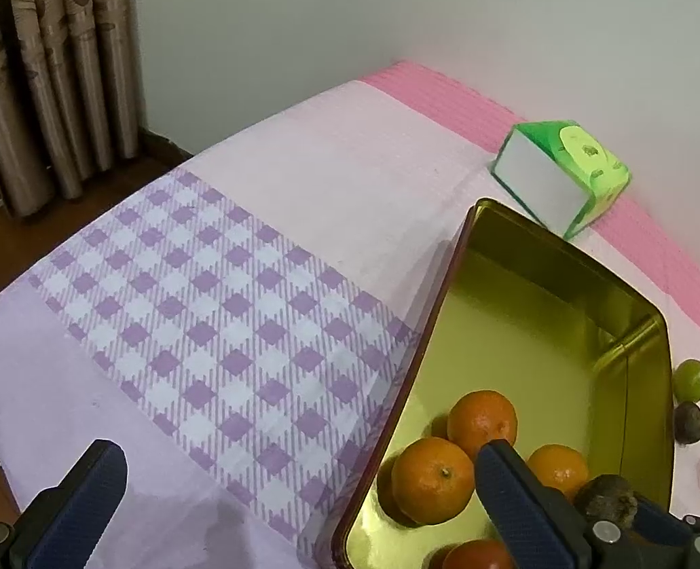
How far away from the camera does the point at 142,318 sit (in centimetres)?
21.1

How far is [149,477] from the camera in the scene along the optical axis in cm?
16.2

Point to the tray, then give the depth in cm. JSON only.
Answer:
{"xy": [542, 322], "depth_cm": 27.4}

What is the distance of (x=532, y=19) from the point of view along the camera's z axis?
1.323 ft

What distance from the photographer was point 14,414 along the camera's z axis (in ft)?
0.518

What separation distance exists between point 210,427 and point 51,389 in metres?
0.090

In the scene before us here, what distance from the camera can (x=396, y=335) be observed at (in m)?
0.241

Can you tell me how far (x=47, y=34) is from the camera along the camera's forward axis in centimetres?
57.1

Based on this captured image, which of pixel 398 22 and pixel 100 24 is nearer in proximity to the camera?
pixel 398 22

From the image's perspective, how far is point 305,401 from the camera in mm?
204

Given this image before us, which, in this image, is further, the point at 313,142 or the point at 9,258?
the point at 9,258

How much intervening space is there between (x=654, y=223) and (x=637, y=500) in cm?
42.3

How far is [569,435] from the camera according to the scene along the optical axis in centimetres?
22.7

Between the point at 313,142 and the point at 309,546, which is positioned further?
the point at 313,142

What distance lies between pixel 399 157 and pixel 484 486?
30.4 cm

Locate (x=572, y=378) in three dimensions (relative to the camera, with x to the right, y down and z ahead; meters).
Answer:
(0.154, 0.060, 0.253)

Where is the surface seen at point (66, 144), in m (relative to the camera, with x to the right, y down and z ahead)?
(-0.654, -0.352, 0.788)

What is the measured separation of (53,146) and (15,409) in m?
0.866
